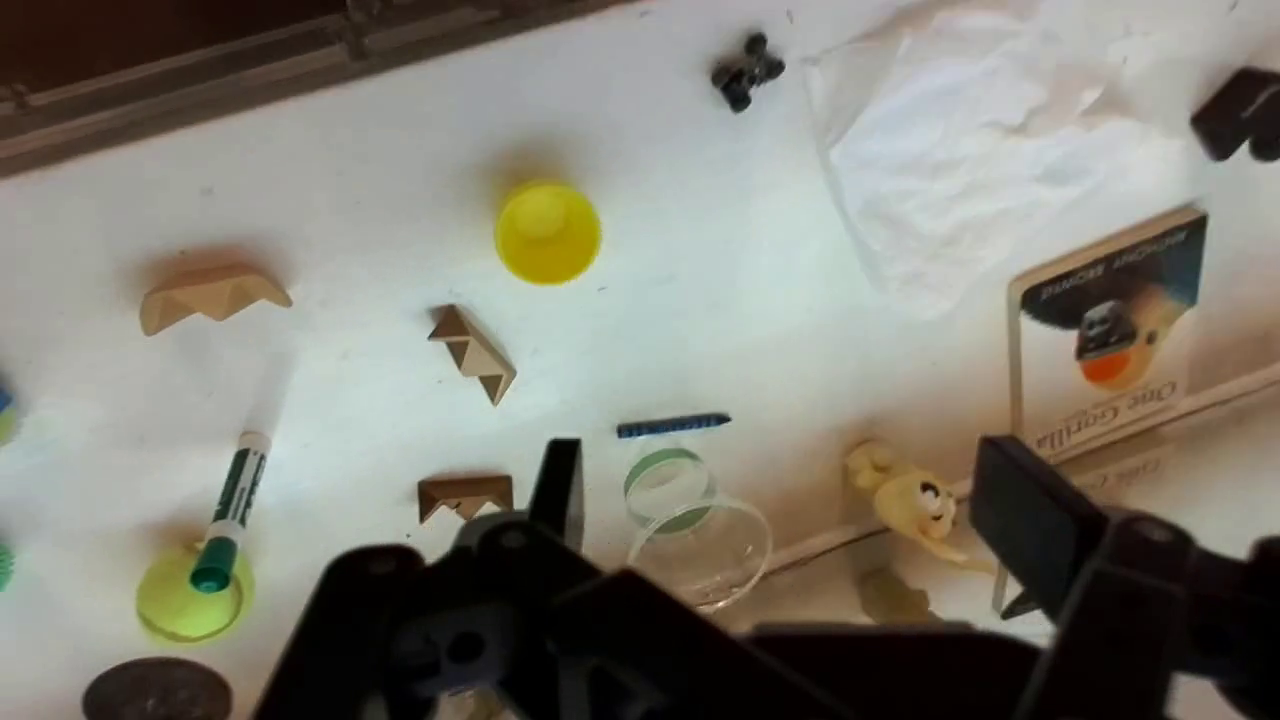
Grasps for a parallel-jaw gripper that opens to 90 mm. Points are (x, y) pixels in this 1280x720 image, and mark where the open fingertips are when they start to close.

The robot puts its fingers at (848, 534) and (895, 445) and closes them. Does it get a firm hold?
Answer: No

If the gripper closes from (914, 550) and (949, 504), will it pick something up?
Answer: Yes

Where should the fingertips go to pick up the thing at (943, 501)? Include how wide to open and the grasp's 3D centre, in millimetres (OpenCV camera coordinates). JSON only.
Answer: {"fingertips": [[887, 536], [945, 461]], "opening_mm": 77, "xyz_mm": [209, 104, 568]}

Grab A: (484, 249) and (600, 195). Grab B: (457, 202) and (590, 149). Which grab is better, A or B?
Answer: A

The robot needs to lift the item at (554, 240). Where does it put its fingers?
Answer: [[478, 248], [607, 199]]

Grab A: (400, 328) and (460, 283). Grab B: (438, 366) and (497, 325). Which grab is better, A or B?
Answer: B

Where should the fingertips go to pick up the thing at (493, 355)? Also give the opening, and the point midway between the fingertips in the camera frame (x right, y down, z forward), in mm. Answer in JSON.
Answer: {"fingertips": [[447, 374], [504, 334]], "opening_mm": 45, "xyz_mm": [-106, -7, 458]}

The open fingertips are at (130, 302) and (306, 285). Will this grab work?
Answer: Yes

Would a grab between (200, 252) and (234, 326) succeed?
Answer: Yes

